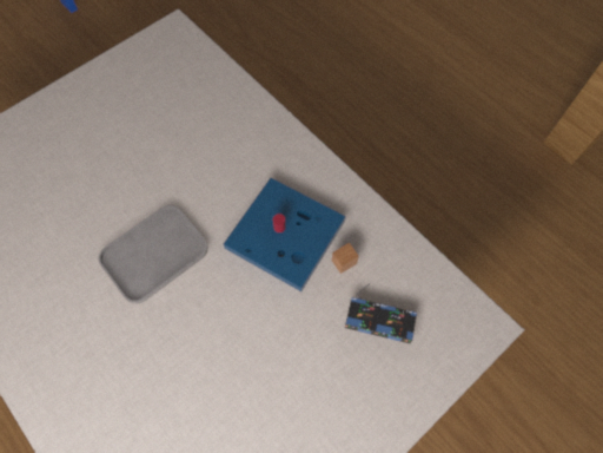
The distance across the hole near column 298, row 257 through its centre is 3.0 cm.
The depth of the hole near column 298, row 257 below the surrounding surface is 1.2 cm.
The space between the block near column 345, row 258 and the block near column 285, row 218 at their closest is 2.0 cm.
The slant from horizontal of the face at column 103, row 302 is 0°.
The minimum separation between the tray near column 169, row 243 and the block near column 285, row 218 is 3.8 cm.
